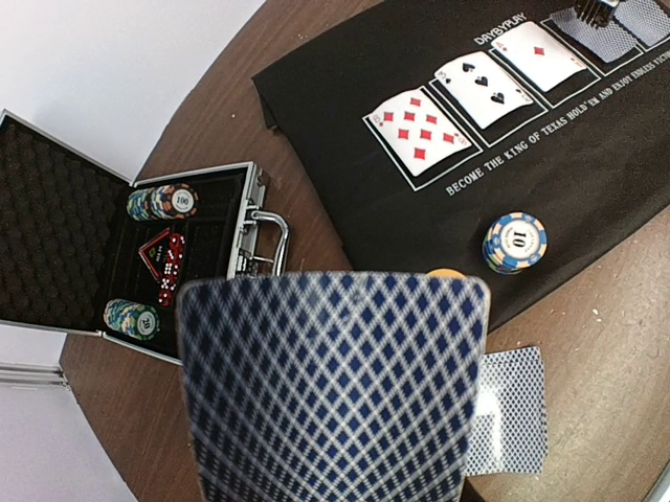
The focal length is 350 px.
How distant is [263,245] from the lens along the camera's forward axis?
337 millimetres

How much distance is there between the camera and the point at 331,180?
0.311 metres

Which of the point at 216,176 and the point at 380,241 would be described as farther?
the point at 216,176

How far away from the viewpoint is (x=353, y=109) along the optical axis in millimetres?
326

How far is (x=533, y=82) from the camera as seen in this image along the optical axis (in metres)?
0.269

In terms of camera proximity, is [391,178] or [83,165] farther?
[83,165]

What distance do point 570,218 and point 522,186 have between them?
46 mm

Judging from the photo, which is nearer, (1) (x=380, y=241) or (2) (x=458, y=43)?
(1) (x=380, y=241)

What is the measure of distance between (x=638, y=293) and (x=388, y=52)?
0.331 meters

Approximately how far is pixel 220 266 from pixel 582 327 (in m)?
0.304

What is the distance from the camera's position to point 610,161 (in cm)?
22.8

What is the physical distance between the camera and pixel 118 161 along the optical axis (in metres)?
0.428

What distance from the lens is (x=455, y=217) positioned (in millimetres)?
269

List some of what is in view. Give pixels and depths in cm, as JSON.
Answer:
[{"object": "held card", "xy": [332, 397], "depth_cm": 5.2}]

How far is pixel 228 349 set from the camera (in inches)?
2.00

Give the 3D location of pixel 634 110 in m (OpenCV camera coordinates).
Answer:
(0.265, -0.138, 0.226)

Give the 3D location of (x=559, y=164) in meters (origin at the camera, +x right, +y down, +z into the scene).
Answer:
(0.177, -0.080, 0.246)

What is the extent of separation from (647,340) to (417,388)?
261mm
